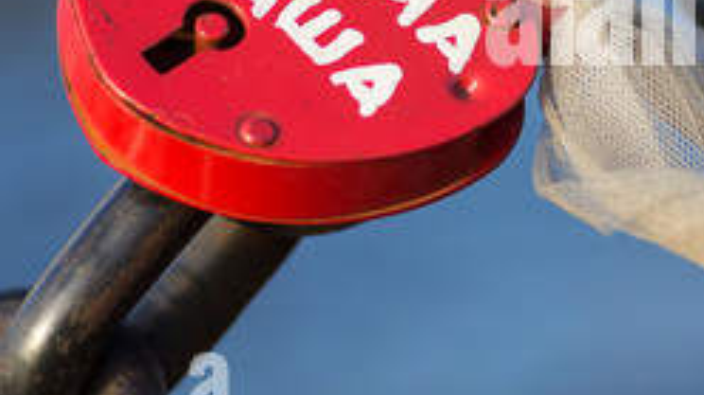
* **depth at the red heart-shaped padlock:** 0.513 m.
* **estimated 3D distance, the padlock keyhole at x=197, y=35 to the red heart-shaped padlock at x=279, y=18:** 0.014 m.
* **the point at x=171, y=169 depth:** 0.496 m.
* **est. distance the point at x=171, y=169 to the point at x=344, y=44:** 0.037 m.
